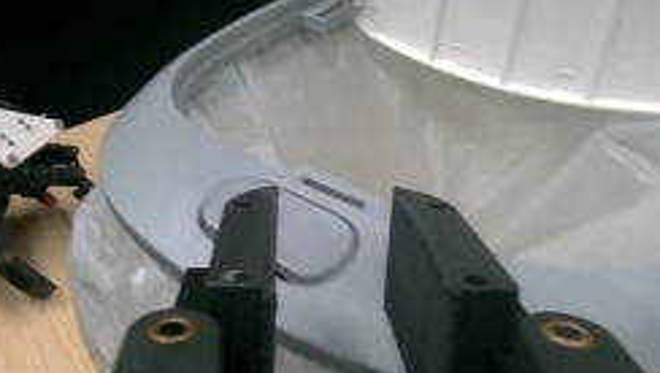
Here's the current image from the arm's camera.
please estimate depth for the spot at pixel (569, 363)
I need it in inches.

I'd say 2.5 in.

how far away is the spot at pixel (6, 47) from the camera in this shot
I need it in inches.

Depth: 30.7 in.

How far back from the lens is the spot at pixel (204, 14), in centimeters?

Estimated at 95.4 cm.

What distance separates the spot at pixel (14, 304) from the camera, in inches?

16.9 in, roughly.

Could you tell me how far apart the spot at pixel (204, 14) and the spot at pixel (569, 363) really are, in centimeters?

approx 96.8 cm

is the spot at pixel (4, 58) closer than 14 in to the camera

No.

